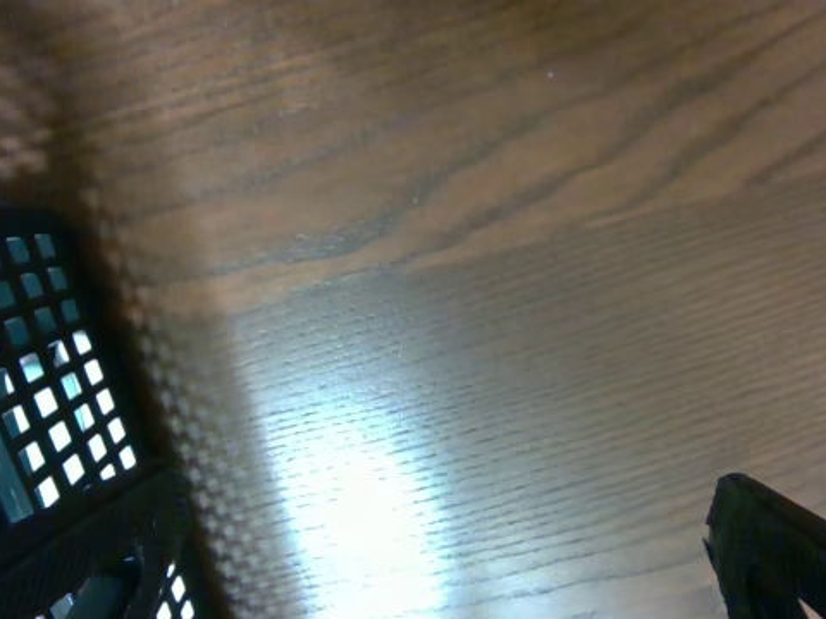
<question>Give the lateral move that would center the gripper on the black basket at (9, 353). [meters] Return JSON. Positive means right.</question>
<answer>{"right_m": -0.132}</answer>
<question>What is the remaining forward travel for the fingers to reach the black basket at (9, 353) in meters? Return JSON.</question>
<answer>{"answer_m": 0.074}</answer>
